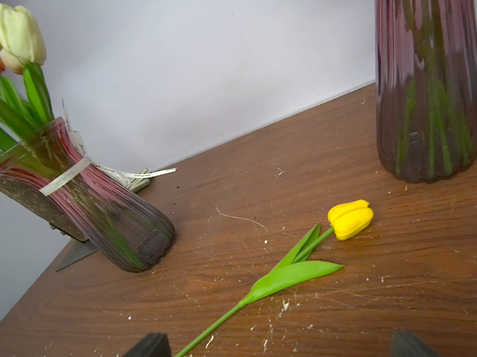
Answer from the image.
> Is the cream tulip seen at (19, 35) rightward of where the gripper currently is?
Nope.
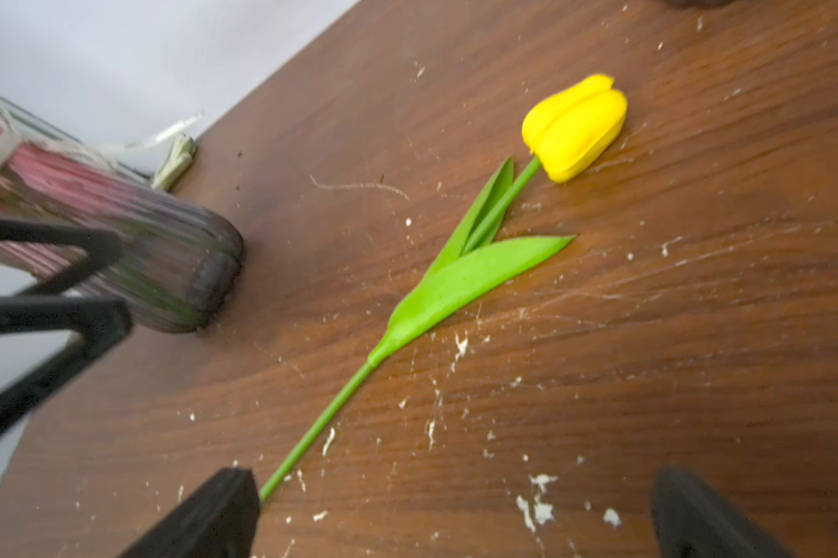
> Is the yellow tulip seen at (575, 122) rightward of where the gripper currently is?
Yep.
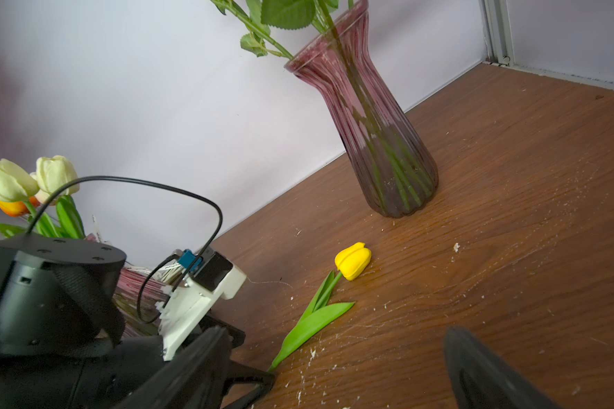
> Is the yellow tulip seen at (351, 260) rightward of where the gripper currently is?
Yep.
